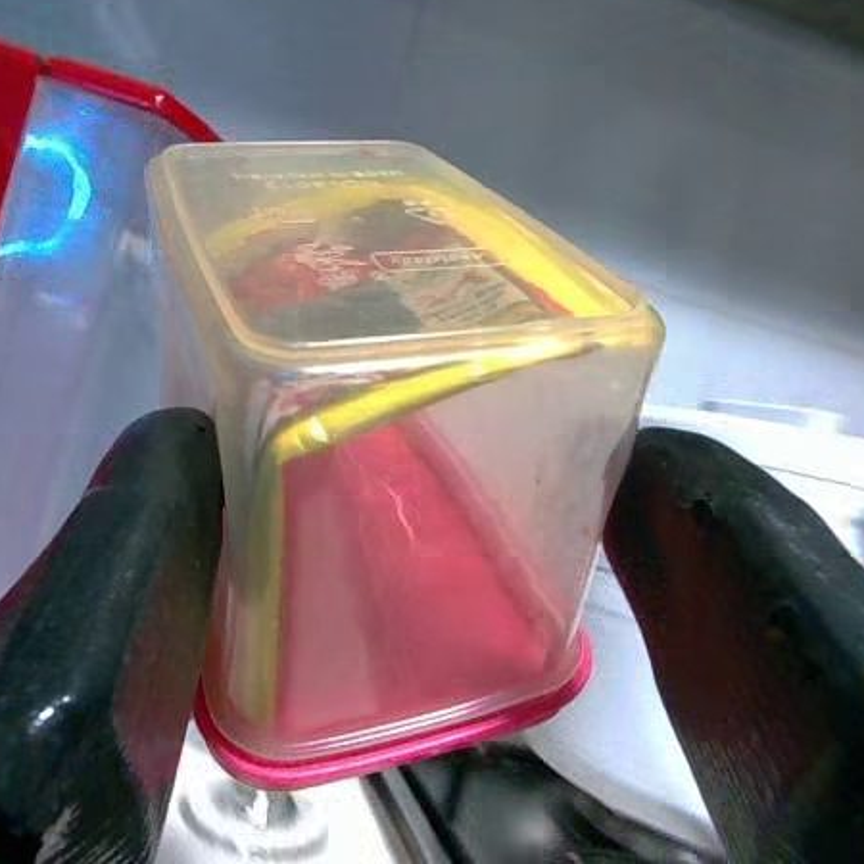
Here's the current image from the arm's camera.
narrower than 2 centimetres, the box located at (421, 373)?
No
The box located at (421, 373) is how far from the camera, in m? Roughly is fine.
0.08 metres
